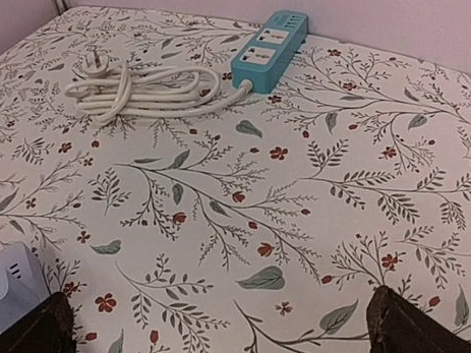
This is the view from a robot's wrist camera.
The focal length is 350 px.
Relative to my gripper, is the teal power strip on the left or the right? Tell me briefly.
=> Right, as far as I can tell.
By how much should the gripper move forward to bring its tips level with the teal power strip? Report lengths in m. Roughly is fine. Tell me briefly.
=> About 0.32 m.
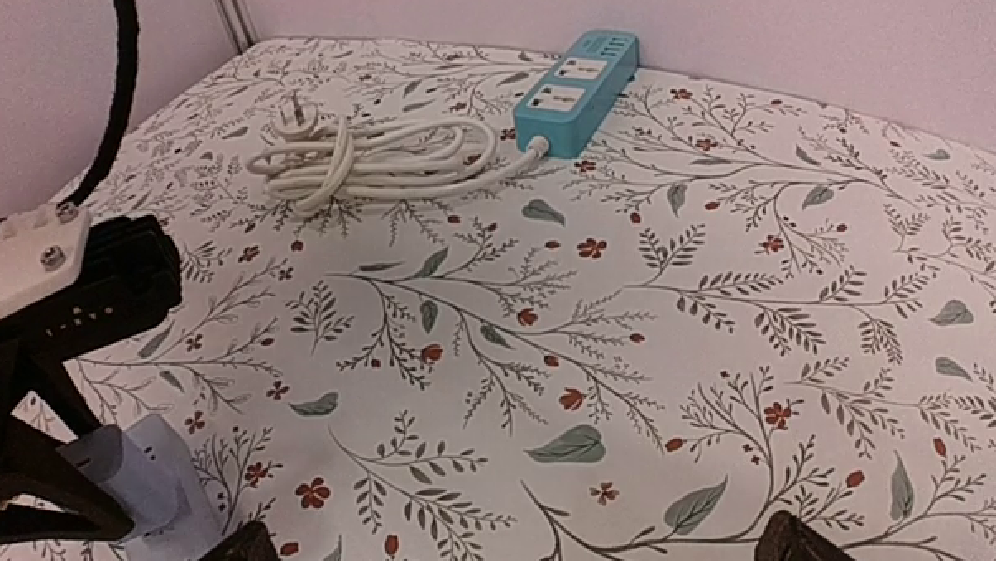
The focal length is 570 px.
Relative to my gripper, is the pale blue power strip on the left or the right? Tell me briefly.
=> Right, as far as I can tell.
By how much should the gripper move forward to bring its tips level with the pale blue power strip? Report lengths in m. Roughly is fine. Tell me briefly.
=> About 0.34 m.
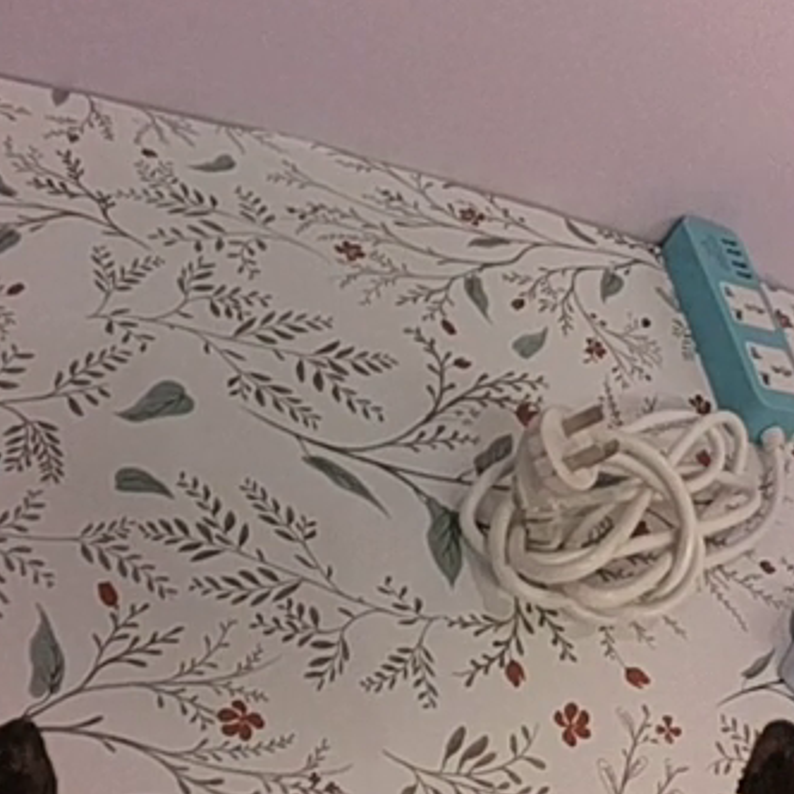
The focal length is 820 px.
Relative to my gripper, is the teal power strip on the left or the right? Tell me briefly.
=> Right, as far as I can tell.
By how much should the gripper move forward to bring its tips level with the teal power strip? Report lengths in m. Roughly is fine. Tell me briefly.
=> About 0.32 m.
